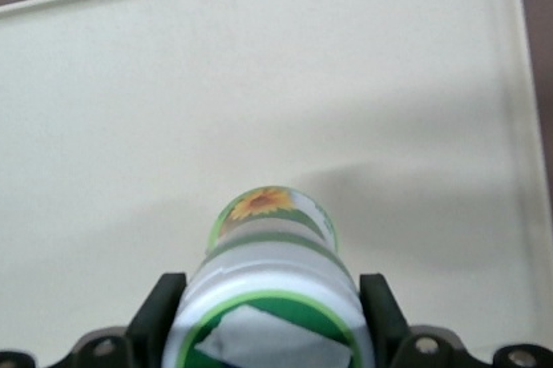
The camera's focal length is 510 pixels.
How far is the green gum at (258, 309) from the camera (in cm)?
12.5
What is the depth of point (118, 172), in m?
0.30
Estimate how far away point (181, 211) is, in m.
0.30
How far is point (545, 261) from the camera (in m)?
0.29
